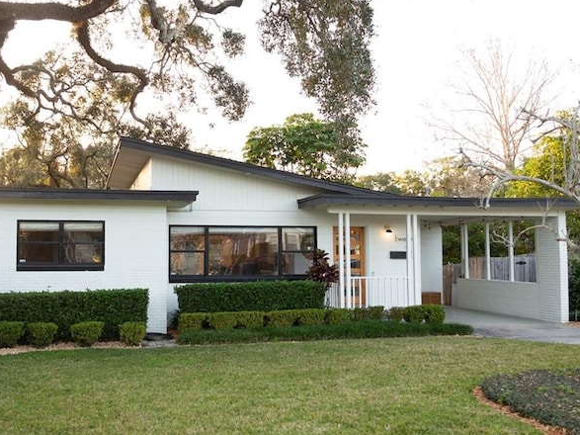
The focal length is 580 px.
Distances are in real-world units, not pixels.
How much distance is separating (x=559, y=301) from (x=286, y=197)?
22.4 ft

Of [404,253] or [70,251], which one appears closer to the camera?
[70,251]

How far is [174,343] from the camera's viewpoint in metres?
11.3

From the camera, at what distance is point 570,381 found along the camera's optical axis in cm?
728

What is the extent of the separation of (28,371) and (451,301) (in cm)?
1397

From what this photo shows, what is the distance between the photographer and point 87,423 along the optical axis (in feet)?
17.9

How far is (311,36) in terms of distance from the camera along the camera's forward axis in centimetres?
1230

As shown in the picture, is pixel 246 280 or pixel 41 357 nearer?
pixel 41 357

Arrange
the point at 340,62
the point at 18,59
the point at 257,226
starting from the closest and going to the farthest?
the point at 340,62 < the point at 257,226 < the point at 18,59

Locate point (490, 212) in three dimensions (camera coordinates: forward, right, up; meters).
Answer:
(14.44, 4.71, 0.12)

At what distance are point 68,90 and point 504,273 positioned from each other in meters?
13.8

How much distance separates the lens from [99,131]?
19.2 meters

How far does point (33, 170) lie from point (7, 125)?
4.78m

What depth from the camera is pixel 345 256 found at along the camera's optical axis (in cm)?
1384

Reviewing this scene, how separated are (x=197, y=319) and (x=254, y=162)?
19588 millimetres

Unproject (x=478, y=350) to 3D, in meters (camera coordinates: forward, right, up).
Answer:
(10.04, 3.10, -2.21)

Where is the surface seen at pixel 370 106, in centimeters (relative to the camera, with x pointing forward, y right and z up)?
(1241, 163, 231)

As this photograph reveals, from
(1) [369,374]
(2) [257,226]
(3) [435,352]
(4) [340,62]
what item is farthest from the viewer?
(2) [257,226]

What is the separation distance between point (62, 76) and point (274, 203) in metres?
8.14

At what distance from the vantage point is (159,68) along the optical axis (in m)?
15.6

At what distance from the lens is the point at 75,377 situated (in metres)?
7.65

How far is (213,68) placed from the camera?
48.8ft
